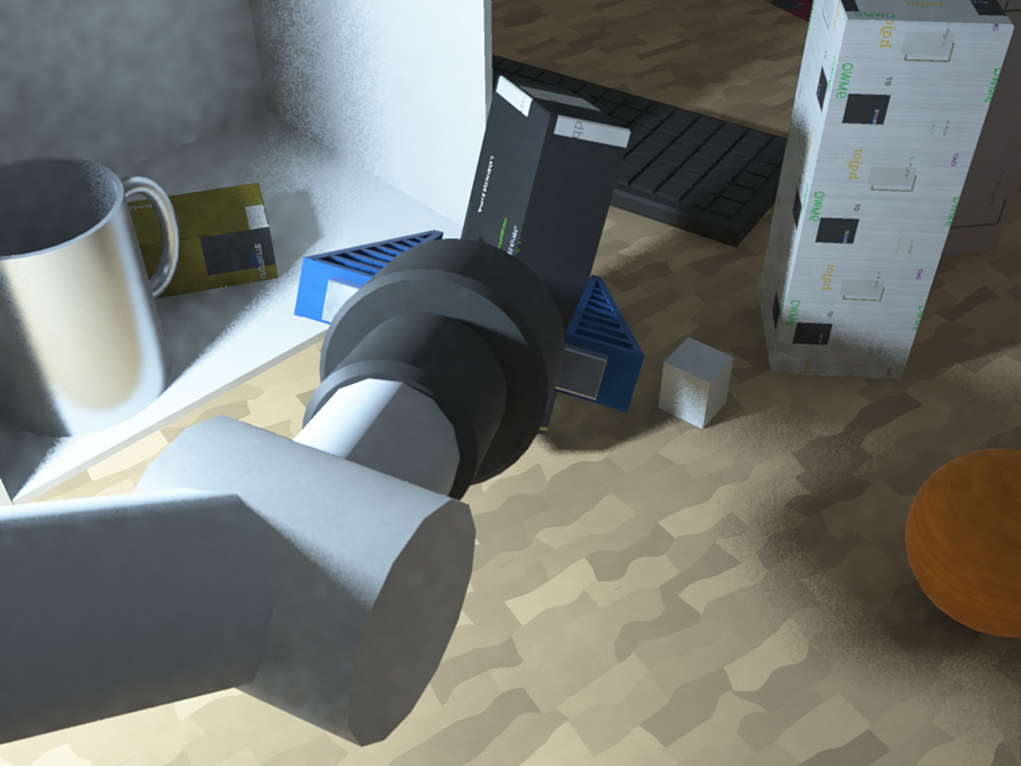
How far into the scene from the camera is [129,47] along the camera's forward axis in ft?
2.347

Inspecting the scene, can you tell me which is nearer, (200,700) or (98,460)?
(200,700)

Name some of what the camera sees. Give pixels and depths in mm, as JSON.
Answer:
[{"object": "mug", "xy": [79, 297], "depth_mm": 509}]

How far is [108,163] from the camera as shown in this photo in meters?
0.746

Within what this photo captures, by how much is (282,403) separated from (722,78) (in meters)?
0.484

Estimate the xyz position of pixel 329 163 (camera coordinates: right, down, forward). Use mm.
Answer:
(-127, -154, 760)

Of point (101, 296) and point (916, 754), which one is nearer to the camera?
point (916, 754)

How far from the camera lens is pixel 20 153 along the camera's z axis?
2.289ft

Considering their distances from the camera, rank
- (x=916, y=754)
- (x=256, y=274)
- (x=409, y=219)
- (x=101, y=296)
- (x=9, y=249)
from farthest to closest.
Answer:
(x=409, y=219) → (x=256, y=274) → (x=9, y=249) → (x=101, y=296) → (x=916, y=754)

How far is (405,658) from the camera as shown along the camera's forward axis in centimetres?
23.8

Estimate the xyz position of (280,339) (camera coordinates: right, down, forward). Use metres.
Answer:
(-0.131, -0.025, 0.616)

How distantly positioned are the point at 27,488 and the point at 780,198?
16.60 inches

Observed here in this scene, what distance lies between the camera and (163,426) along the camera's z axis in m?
0.570

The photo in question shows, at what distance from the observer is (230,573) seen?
8.39 inches

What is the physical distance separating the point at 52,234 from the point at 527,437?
13.52 inches

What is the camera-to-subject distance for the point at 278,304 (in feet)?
2.099

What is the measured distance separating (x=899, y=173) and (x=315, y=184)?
1.290ft

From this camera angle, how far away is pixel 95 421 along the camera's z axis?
0.555 metres
